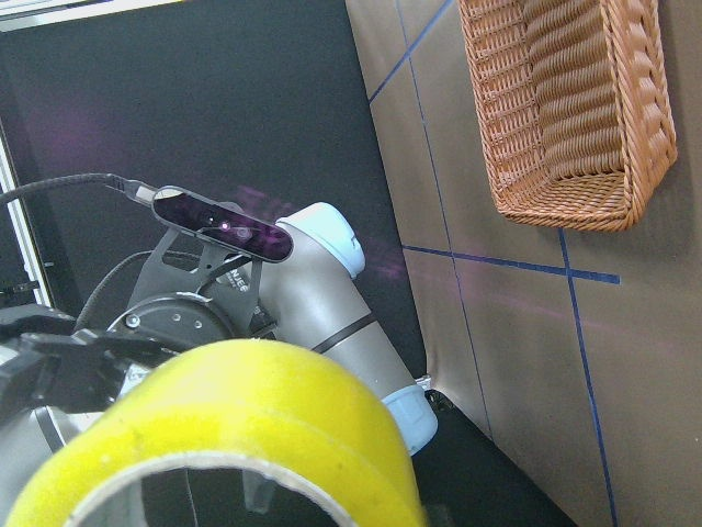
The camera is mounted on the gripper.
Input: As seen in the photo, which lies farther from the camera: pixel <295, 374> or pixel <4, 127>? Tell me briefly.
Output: The farther one is pixel <4, 127>.
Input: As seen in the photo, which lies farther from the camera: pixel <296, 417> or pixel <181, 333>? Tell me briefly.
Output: The farther one is pixel <181, 333>.
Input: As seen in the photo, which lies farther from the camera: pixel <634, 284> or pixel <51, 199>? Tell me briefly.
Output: The farther one is pixel <51, 199>.
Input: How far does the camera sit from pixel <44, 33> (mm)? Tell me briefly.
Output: Looks like 1245 millimeters.
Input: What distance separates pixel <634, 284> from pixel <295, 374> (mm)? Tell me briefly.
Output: Looks like 478 millimeters.
